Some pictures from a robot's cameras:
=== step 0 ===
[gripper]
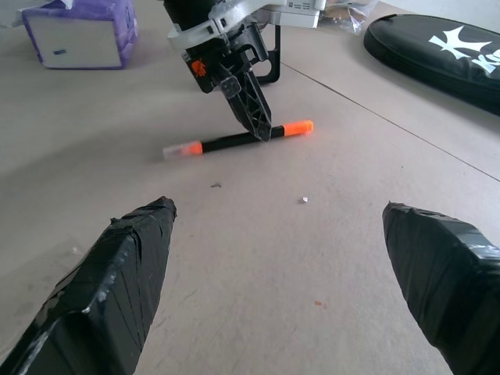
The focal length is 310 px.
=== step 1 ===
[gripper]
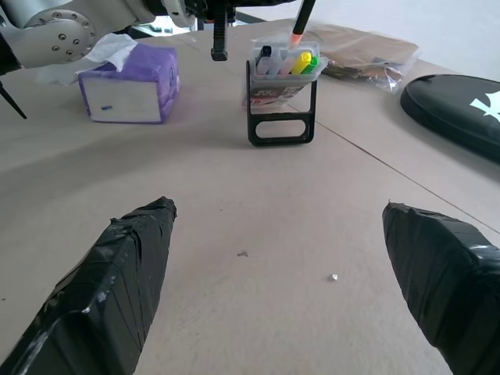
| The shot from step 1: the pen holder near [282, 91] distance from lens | 33 centimetres |
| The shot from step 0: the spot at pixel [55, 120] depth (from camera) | 28 centimetres |
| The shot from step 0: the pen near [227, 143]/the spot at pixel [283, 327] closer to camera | the spot at pixel [283, 327] |
